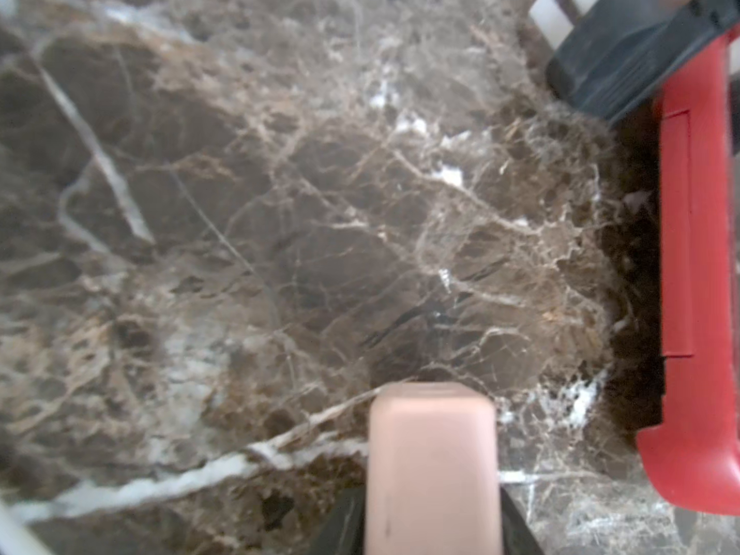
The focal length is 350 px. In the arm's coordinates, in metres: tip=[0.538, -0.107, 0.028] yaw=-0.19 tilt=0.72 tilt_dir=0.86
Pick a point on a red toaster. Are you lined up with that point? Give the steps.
Red toaster: at (693, 268)
Where the gripper would land if it went straight down: (422, 506)
Gap right in the image ≈ 0.090 m
Gap up in the image ≈ 0.066 m
Image right, in the arm's axes = (cos(yaw), sin(yaw)) = (cos(-0.19), sin(-0.19)) = (0.982, -0.189)
Image up, in the arm's axes = (-sin(yaw), cos(yaw)) = (0.189, 0.982)
Move = gap right * image right + gap up * image up = 0.090 * (0.982, -0.189) + 0.066 * (0.189, 0.982) = (0.101, 0.048) m
New position = tip + move = (0.538, -0.107) + (0.101, 0.048) = (0.639, -0.059) m
Distance to move = sqrt(0.101^2 + 0.048^2) = 0.112 m
Lined up (within 0.02 m)? 0.112 >= 0.02, so no
